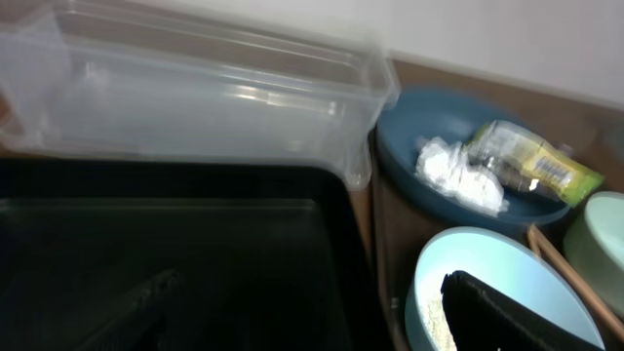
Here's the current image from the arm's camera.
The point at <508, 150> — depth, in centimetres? It's about 31.9cm away.
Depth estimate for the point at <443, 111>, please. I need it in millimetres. That's 382mm.
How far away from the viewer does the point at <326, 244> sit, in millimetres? Approximately 256mm.
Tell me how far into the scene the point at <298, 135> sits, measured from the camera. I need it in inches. The depth is 11.2in.
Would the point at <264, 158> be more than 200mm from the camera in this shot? Yes
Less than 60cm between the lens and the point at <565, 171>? Yes
